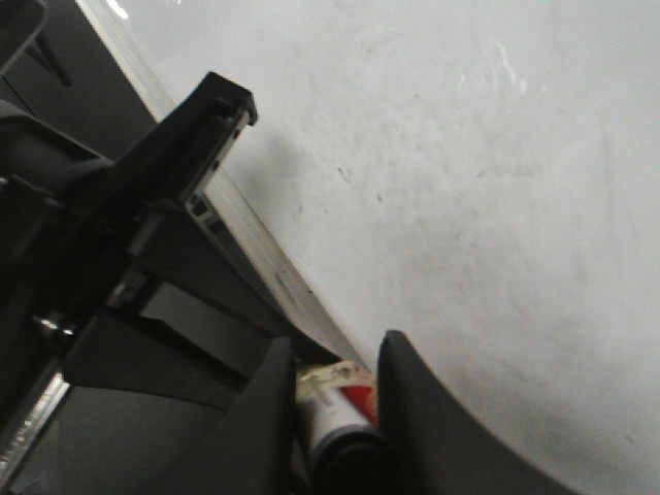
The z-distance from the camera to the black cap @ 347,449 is 8 centimetres.
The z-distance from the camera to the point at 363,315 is 23 centimetres.
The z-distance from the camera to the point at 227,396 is 15 centimetres.
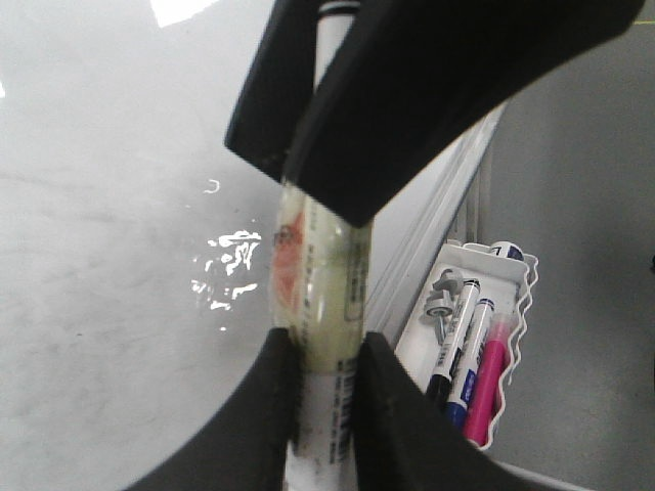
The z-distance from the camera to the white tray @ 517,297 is 47 centimetres.
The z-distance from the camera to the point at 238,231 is 20 centimetres.
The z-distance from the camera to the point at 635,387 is 122 centimetres.
